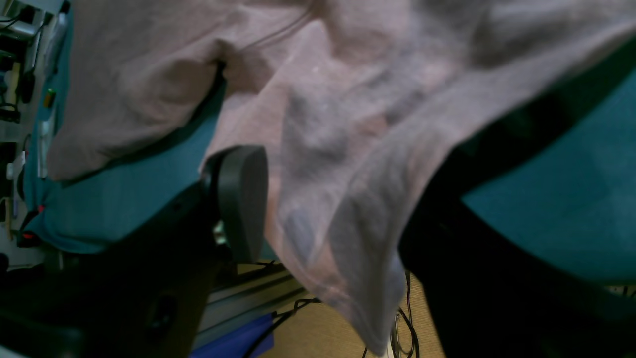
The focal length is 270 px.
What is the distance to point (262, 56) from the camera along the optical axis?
0.514 ft

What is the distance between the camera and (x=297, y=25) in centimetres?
14.9
